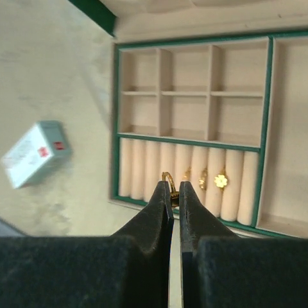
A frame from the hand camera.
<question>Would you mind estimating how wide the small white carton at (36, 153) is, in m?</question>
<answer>I'd say 0.057 meters.</answer>
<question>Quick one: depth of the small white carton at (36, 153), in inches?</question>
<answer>Around 15.2 inches.</answer>
